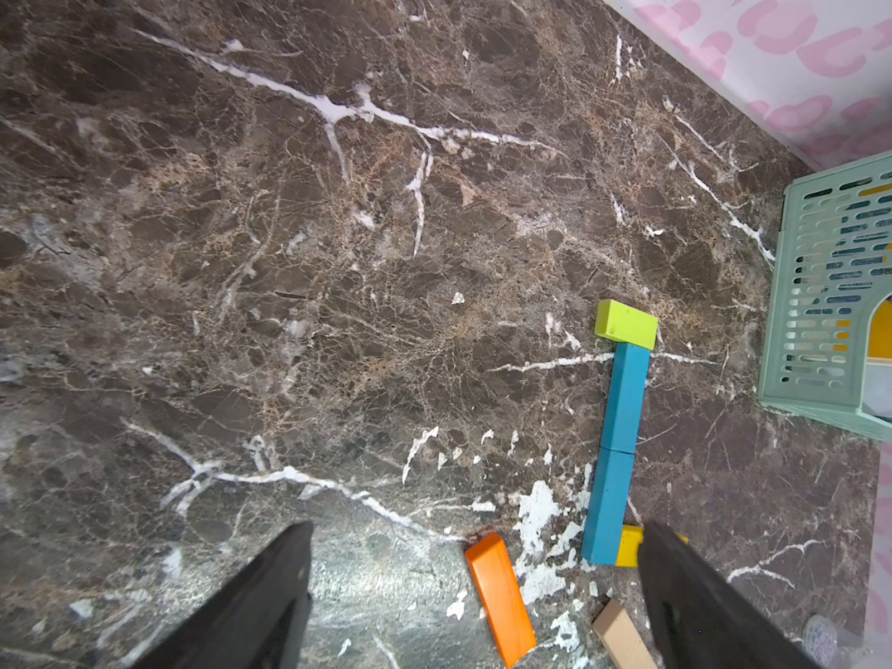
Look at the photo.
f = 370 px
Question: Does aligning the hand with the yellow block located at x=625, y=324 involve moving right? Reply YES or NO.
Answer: YES.

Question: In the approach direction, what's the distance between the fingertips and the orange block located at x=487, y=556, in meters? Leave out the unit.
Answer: 0.118

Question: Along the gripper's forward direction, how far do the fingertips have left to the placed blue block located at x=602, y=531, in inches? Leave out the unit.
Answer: 6.0

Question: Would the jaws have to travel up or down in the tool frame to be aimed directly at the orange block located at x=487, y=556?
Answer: down

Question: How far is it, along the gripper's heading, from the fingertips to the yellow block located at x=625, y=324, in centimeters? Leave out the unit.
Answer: 23.9

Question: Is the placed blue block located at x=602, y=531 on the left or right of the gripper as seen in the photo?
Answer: right

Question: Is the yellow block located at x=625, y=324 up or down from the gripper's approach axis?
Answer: down

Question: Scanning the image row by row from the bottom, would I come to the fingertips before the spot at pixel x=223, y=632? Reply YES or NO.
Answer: NO.

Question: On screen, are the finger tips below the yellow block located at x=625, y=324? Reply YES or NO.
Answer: YES.

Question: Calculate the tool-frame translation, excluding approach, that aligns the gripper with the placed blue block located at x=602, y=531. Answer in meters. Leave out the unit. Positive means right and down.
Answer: [0.108, 0.198]

